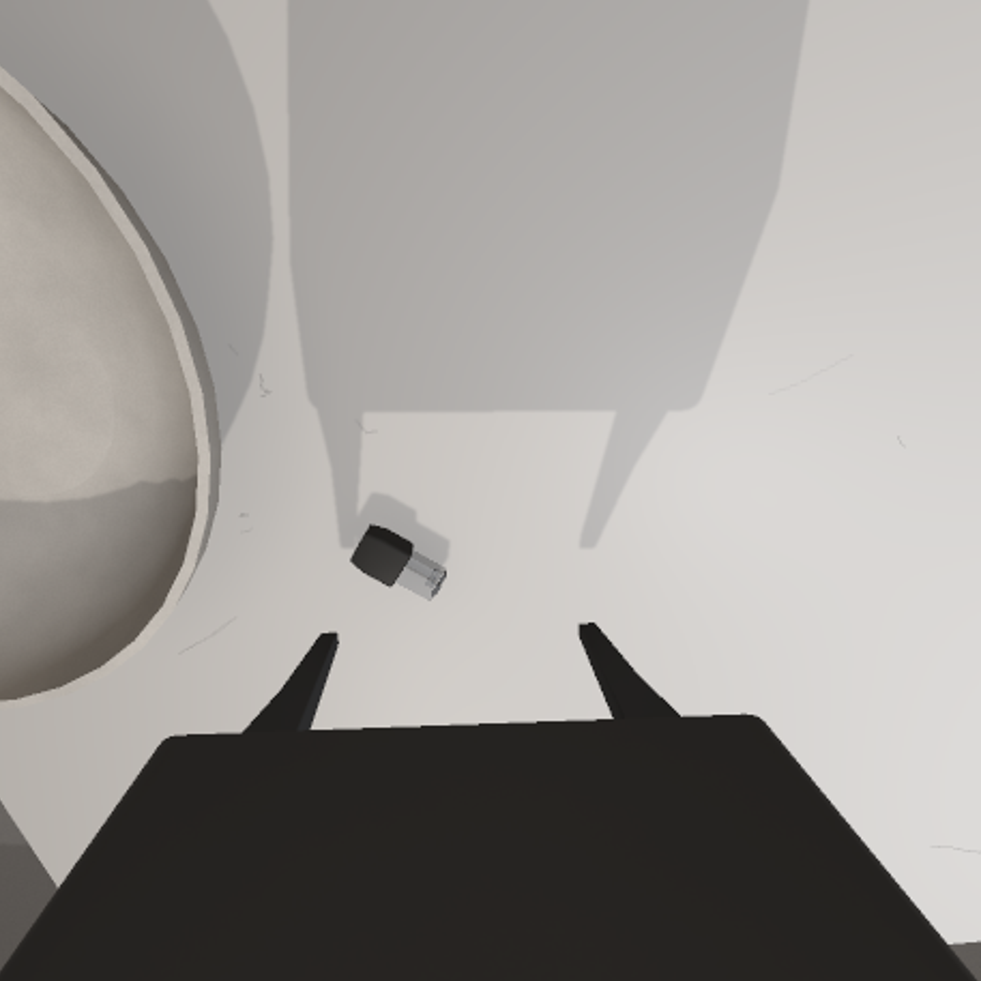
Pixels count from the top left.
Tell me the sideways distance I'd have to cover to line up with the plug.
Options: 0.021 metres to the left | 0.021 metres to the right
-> 0.021 metres to the left
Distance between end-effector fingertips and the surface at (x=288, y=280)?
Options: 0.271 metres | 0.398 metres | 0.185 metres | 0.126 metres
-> 0.126 metres
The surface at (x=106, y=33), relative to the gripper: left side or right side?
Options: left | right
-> left
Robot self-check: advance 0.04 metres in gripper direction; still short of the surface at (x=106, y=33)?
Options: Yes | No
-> No
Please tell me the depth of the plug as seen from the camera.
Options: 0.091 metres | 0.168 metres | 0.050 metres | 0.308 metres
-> 0.168 metres
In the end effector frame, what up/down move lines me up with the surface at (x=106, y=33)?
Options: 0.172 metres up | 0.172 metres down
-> 0.172 metres up
